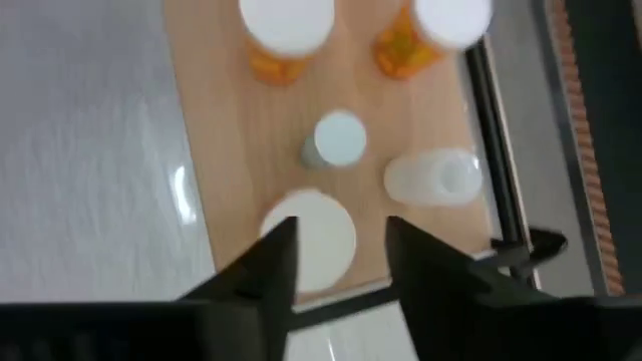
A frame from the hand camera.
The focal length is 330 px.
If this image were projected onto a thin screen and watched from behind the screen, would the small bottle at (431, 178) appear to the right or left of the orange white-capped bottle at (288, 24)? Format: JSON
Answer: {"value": "left"}
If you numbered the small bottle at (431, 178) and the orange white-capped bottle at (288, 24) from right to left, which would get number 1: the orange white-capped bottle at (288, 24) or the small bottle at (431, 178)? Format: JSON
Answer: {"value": "the small bottle"}
